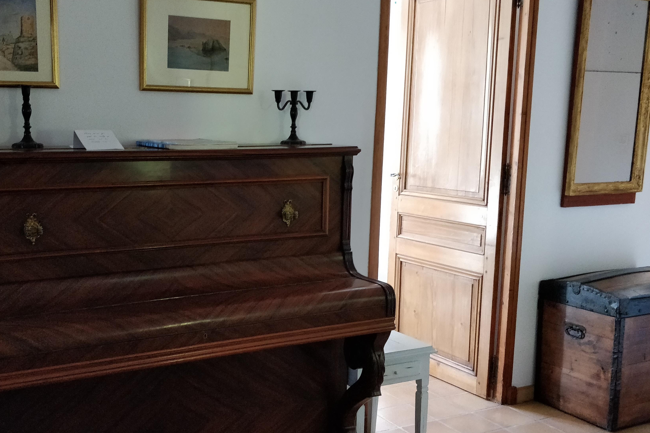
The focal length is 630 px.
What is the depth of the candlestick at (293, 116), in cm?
232.5
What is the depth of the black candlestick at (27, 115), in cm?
205.5
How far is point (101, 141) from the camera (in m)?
2.061
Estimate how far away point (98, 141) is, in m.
2.061
